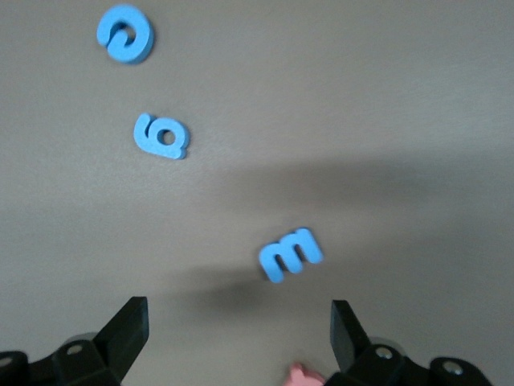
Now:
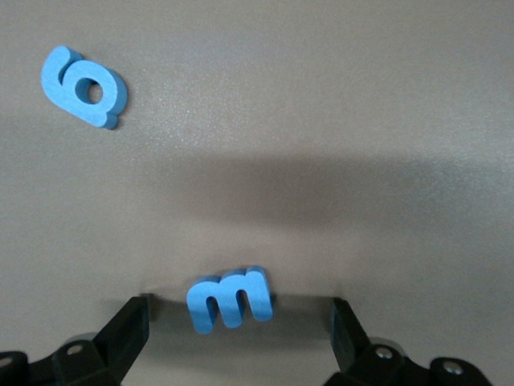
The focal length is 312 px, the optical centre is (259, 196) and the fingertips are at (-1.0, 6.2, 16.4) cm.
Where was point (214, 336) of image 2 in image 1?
[284, 284]
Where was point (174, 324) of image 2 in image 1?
[253, 282]
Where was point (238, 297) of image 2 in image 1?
[295, 249]
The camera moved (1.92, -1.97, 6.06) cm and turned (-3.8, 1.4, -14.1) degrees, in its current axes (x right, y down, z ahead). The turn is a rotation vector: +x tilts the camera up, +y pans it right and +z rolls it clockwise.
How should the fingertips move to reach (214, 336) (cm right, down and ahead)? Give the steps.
Match in image 1: (284, 284)
Lens distortion: small
Corrected for the turn = (284, 284) rotated by (3.8, -1.4, 14.1) degrees = (257, 265)
Shift in y = 265 - 336 = -71 px
Pixels from centre = 265 - 196 = 69 px
Depth = (focal length × move down - pixels from centre × move ahead) / shift = (312 × (-1.97) - 69 × 6.06) / (-71) = (-614.64 - 418.14) / (-71) = -1032.78 / (-71) = 14.5 cm
Right of the camera = (x - centre x) × depth / focal length = (214 - 259) × 14.5 / 312 = -2.1 cm
Down from the camera = (y - centre y) × depth / focal length = (336 - 196) × 14.5 / 312 = 6.5 cm
From the fingertips = (right, down, depth) - fingertips = (-2.1, 6.5, 14.5) - (-1.0, 6.2, 16.4) = (-1.1, 0.3, -1.9) cm
Between the fingers? yes
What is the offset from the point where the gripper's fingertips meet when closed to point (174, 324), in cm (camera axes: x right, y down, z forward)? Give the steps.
Match in image 1: (253, 282)
Lens distortion: small
Corrected for the turn = (253, 282) rotated by (3.8, -1.4, 14.1) degrees = (228, 256)
Shift in y = 256 - 324 = -68 px
Pixels from centre = 256 - 196 = 60 px
Depth = (focal length × move down - pixels from centre × move ahead) / shift = (312 × (-1.97) - 60 × 6.06) / (-68) = (-614.64 - 363.6) / (-68) = -978.24 / (-68) = 14.4 cm
Right of the camera = (x - centre x) × depth / focal length = (174 - 259) × 14.4 / 312 = -3.9 cm
Down from the camera = (y - centre y) × depth / focal length = (324 - 196) × 14.4 / 312 = 5.9 cm
From the fingertips = (right, down, depth) - fingertips = (-3.9, 5.9, 14.4) - (-1.0, 6.2, 16.4) = (-2.9, -0.3, -2.0) cm
Between the fingers? maybe
